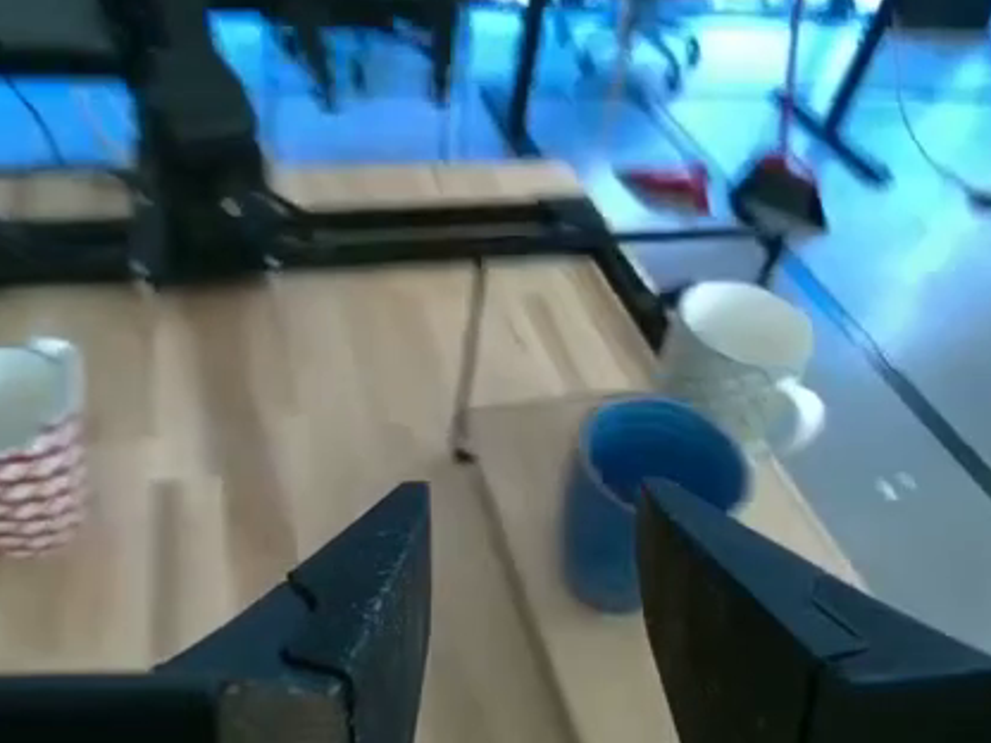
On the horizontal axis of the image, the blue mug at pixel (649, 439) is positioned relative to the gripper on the right.
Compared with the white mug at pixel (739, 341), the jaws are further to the left in the image.
